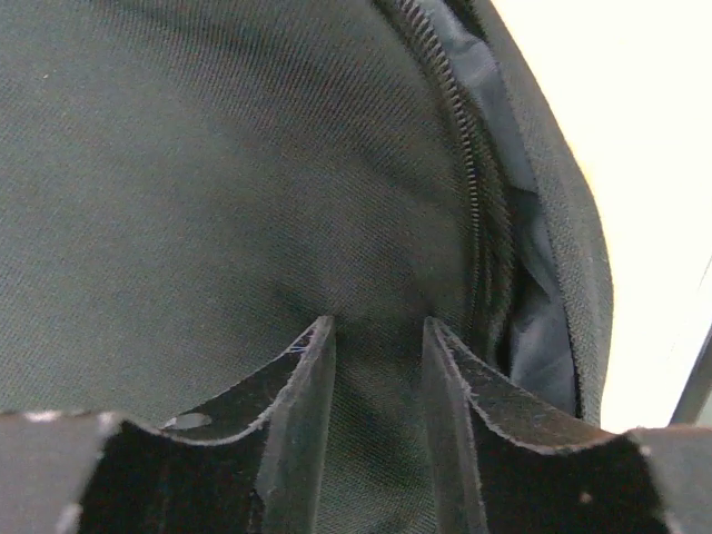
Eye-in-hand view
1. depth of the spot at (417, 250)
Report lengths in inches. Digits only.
5.7
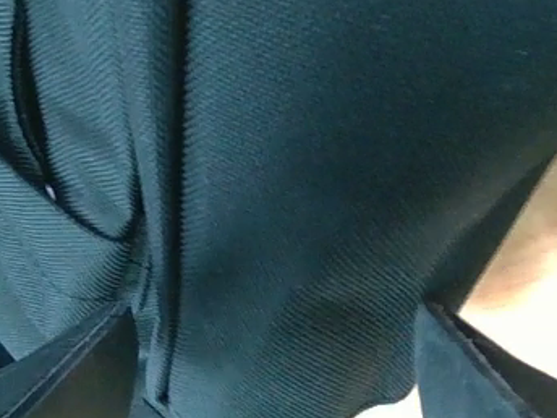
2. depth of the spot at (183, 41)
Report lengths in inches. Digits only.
4.0
